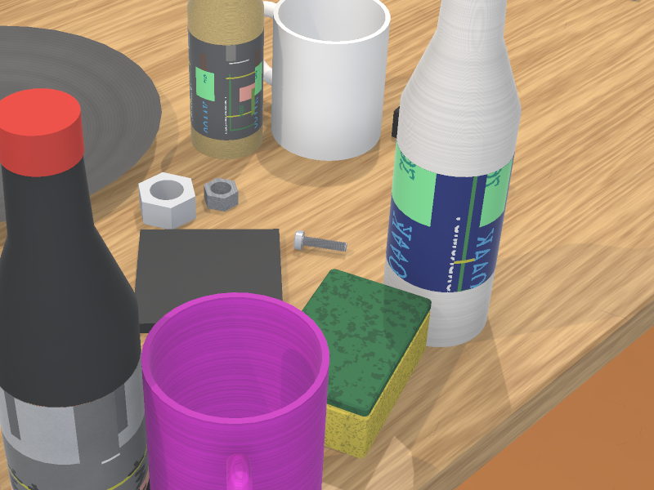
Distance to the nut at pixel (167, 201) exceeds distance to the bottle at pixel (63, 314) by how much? It's 11 in deeper.
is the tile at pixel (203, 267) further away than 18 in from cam yes
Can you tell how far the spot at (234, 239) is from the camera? Maybe 29 in.
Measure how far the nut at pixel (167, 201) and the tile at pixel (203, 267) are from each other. About 2 in, straight-line.
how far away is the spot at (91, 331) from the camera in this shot The camera is 19 in from the spot at (91, 331).
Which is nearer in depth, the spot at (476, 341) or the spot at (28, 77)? Looks like the spot at (476, 341).
